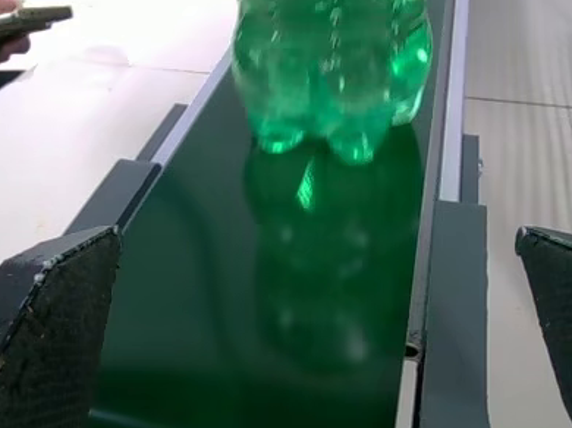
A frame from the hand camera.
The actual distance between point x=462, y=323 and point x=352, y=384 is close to 2.8 cm.
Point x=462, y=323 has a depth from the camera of 12.9 cm.
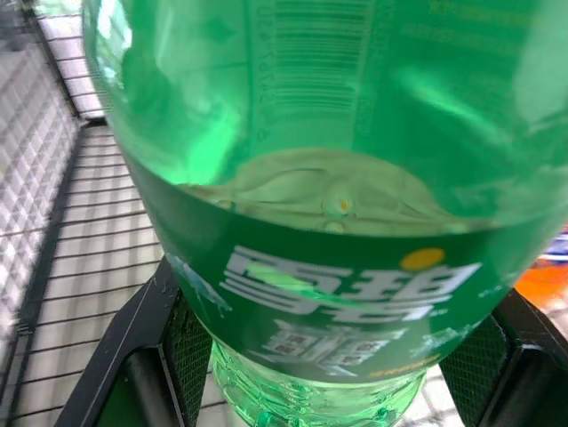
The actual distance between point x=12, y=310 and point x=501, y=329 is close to 22.9 cm.
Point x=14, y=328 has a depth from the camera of 18.2 cm.
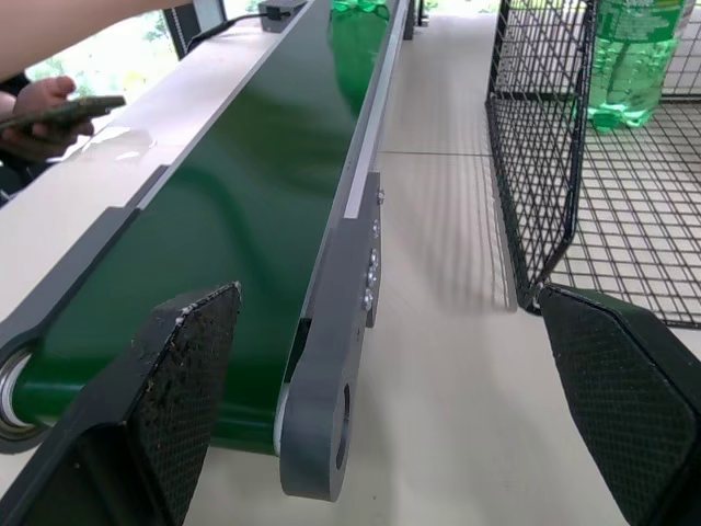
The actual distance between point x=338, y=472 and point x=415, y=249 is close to 16.2 cm.
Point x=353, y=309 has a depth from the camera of 12.4 cm.
